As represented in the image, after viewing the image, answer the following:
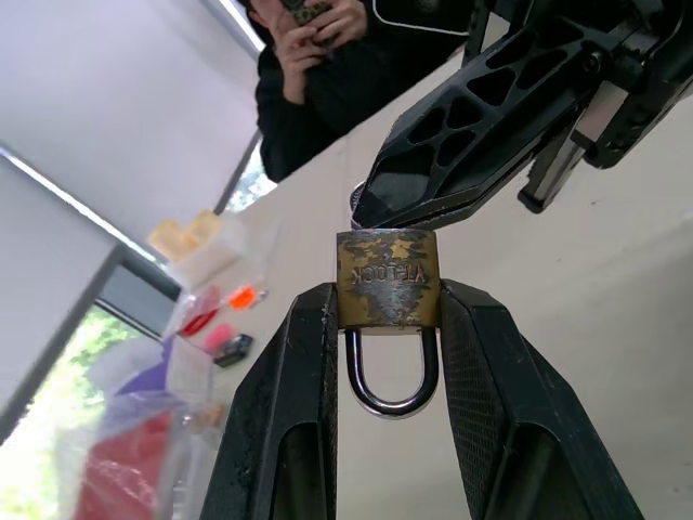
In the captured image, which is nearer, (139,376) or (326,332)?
(326,332)

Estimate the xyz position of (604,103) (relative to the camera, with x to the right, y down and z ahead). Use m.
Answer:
(0.067, -0.041, 0.109)

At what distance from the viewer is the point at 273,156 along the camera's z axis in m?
1.03

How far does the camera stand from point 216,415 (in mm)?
358

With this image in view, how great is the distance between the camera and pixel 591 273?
0.27 m

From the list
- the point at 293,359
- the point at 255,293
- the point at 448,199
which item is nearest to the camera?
the point at 293,359

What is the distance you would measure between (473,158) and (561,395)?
0.06 metres

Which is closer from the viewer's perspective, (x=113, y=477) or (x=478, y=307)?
(x=478, y=307)

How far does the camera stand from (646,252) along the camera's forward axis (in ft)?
0.83

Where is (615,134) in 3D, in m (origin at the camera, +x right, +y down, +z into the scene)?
(0.073, -0.035, 0.115)

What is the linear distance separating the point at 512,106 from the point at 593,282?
20.3 centimetres

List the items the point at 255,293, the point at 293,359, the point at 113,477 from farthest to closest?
the point at 255,293 > the point at 113,477 > the point at 293,359

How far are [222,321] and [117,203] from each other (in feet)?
1.73

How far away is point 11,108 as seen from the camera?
32.66 inches

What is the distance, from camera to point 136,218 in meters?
0.92

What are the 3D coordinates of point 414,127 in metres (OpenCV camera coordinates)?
(0.017, -0.033, 0.106)

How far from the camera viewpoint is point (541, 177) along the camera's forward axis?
141 millimetres

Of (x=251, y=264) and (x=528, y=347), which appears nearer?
(x=528, y=347)

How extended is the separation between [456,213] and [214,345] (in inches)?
17.55

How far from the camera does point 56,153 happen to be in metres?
0.86

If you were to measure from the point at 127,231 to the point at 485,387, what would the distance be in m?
0.96

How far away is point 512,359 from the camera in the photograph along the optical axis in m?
0.07

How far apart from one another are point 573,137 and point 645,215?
193mm
